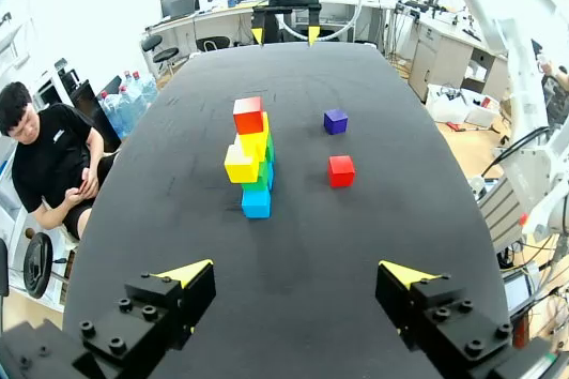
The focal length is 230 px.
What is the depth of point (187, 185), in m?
0.323
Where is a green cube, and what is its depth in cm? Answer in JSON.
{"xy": [261, 182], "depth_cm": 26.3}
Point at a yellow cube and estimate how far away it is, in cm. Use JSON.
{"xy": [240, 166], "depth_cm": 22.8}
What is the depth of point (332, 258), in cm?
25.0
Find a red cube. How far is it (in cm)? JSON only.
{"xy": [340, 166], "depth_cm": 29.6}
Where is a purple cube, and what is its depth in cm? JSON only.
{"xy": [335, 118], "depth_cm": 36.0}
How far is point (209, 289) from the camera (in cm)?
9.4
